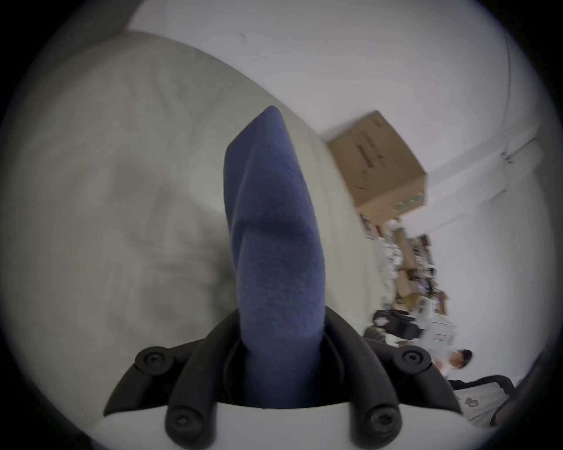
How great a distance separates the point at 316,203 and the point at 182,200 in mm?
429

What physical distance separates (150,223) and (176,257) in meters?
0.057

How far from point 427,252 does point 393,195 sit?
2.620m

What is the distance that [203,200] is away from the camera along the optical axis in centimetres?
24.7

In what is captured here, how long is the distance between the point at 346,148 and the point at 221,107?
970 mm

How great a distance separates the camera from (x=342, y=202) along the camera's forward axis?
79.7 centimetres

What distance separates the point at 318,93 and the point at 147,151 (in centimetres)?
99.3

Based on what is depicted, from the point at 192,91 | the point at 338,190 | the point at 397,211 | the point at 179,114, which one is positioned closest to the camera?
the point at 179,114

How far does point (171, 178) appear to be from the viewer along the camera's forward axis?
0.216 metres

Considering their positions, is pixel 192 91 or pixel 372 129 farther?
pixel 372 129

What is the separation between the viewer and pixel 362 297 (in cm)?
54.2

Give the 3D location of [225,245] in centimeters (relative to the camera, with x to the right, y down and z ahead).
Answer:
(-8.6, 3.1, 24.8)

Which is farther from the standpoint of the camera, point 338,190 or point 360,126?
point 360,126

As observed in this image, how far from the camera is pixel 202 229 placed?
0.229 metres

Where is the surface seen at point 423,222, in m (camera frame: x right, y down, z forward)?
(2.497, -0.058, 2.237)

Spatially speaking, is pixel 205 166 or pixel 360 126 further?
pixel 360 126

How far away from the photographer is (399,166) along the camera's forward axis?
2.600 feet

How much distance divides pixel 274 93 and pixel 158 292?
3.396ft

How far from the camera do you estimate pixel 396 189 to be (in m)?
0.794

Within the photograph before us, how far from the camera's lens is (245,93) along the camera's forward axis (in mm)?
557

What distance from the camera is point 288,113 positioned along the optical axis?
844 millimetres

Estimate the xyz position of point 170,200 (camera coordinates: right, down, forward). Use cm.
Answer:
(-16.1, -3.7, 20.6)

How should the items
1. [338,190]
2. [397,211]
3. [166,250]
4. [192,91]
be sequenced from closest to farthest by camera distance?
[166,250] → [192,91] → [338,190] → [397,211]
